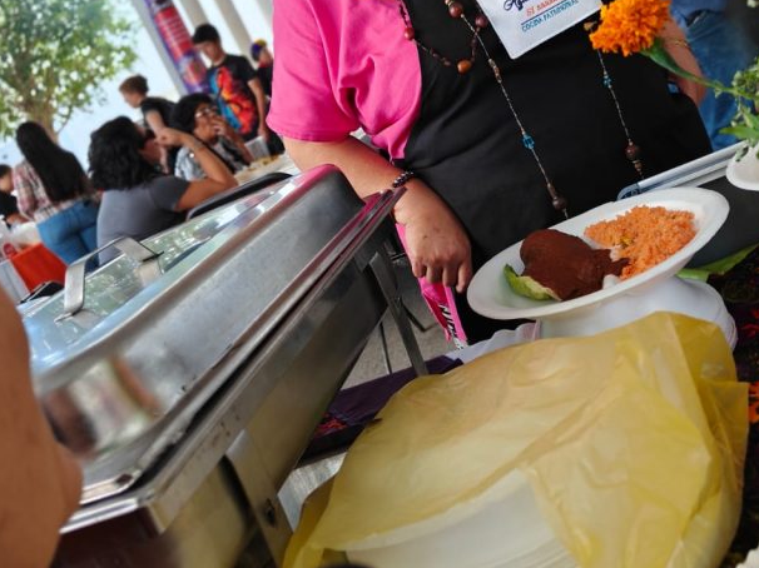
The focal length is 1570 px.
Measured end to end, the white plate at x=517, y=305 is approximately 0.29 m.
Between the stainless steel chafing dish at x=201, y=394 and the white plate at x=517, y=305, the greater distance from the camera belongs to the white plate.
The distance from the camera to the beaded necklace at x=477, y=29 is 2.03 m.
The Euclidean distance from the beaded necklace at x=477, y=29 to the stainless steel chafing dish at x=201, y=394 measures 0.85 m.
